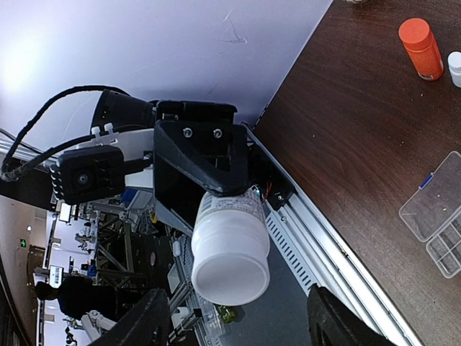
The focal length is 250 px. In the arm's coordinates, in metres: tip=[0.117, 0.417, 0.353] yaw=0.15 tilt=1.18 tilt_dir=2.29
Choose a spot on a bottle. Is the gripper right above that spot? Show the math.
Bottle: at (416, 36)
Where the gripper would land: (237, 302)
Gap right in the image ≈ 0.140 m
Gap up in the image ≈ 0.284 m
Image right, in the arm's axes = (cos(yaw), sin(yaw)) = (cos(0.15), sin(0.15)) = (0.989, 0.149)
Image up, in the arm's axes = (-sin(yaw), cos(yaw)) = (-0.149, 0.989)
Move = gap right × image right + gap up × image up = 0.140 × (0.989, 0.149) + 0.284 × (-0.149, 0.989) = (0.096, 0.302) m
Goal = tip + move = (0.117, 0.417) + (0.096, 0.302) = (0.213, 0.719) m
Distance to move = √(0.096² + 0.302²) = 0.317 m
Lined up (within 0.02 m)? 0.317 ≥ 0.02, so no
